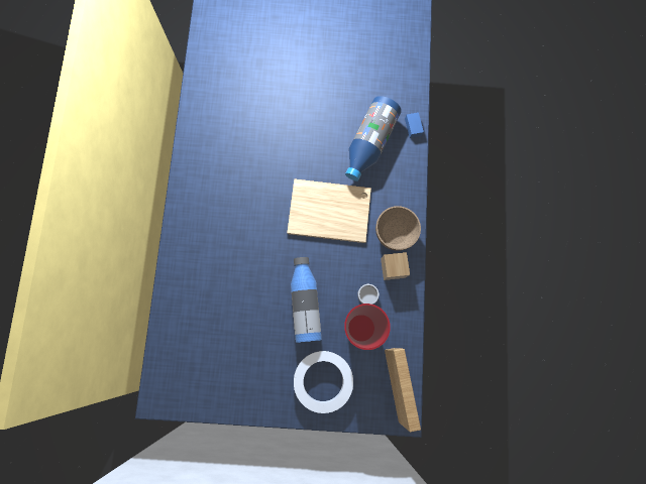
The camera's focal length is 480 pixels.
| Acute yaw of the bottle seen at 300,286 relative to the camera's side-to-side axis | 84 degrees |
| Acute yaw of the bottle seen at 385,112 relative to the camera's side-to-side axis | 64 degrees |
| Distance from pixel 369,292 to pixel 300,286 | 14.6 centimetres |
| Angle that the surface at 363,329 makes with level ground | 0 degrees |
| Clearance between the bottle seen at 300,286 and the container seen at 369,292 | 8.1 centimetres |
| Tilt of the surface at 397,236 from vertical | 90 degrees |
